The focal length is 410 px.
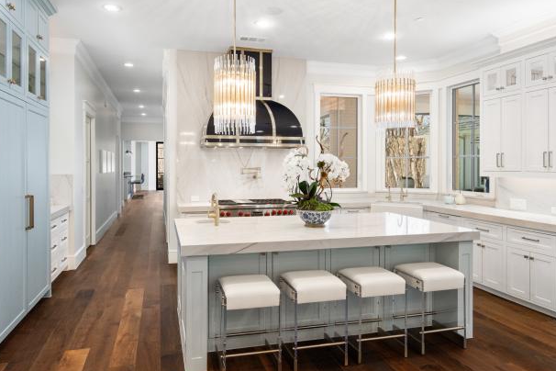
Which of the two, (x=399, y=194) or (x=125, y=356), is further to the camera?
(x=399, y=194)

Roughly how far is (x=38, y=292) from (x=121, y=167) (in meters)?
8.72

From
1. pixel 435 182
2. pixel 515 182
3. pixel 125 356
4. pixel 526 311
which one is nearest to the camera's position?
pixel 125 356

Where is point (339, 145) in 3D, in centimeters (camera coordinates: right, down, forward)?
(96, -62, 657)

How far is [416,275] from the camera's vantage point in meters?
2.97

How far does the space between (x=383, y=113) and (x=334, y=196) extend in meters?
3.09

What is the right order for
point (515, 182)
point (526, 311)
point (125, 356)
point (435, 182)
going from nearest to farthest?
point (125, 356)
point (526, 311)
point (515, 182)
point (435, 182)

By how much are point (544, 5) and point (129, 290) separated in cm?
517

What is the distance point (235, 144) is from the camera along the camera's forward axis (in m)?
5.29

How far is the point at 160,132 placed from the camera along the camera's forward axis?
1440 cm

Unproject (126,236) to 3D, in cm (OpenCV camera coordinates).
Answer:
(-295, 99, 774)

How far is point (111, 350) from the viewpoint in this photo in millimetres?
2918

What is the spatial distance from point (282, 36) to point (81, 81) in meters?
2.93

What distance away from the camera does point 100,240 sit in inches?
287

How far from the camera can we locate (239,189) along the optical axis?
575 cm

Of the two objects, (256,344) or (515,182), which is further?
(515,182)

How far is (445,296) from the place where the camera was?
11.1ft

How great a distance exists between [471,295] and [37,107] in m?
3.95

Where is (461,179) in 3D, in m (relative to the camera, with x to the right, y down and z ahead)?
(2.54, -0.08, 5.94)

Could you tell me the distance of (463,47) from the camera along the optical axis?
18.5ft

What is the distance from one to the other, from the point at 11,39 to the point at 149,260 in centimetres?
359

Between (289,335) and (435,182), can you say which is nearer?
(289,335)

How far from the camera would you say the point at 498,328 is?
3.55 metres
